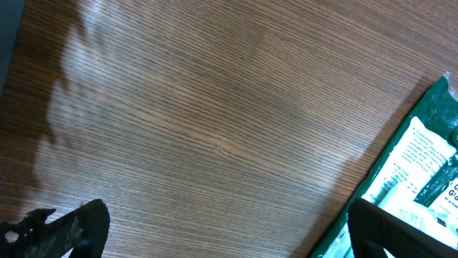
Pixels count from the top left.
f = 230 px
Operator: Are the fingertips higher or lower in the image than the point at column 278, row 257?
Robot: higher
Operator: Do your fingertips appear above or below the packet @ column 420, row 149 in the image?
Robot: below
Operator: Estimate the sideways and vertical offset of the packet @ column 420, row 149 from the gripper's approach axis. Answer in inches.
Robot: 6.5 in to the right, then 1.2 in down
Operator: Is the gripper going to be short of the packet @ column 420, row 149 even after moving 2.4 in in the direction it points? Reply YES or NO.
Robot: YES
